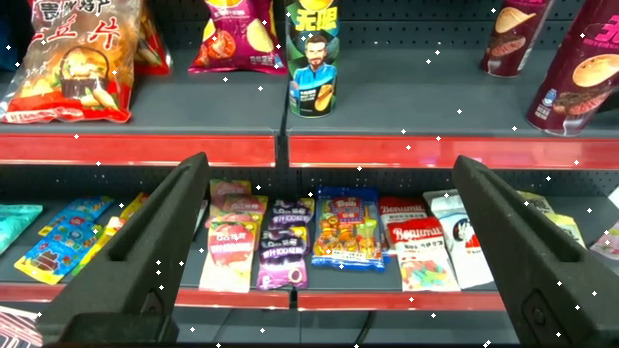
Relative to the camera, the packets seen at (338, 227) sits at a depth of 75.8 centimeters.
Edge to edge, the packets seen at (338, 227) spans 15.0 centimeters.
